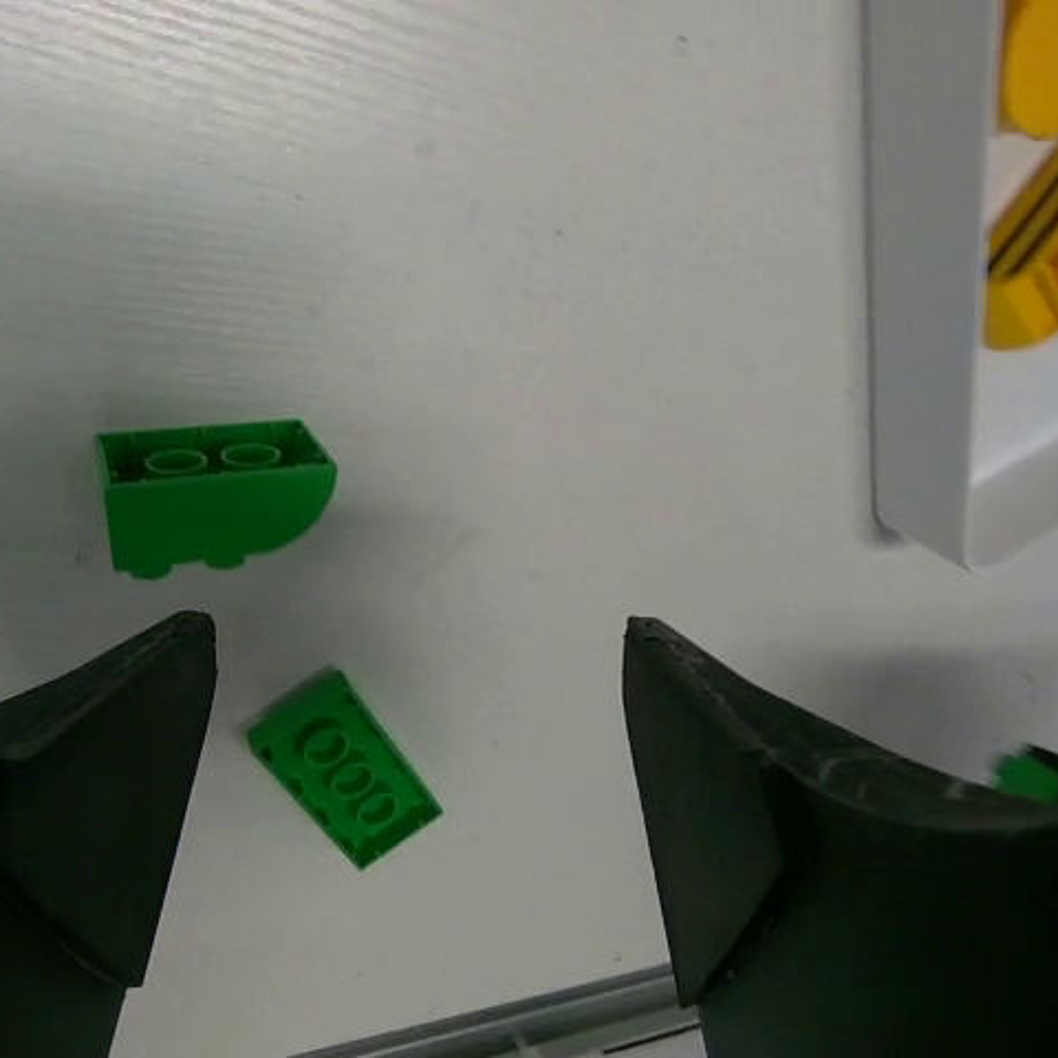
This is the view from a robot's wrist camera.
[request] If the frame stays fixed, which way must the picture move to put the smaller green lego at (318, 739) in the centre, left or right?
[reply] Right
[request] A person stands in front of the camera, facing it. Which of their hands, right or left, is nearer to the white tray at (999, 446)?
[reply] Left
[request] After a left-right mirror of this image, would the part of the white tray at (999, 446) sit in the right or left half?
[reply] Left
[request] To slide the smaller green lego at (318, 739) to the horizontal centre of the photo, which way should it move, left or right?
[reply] Right
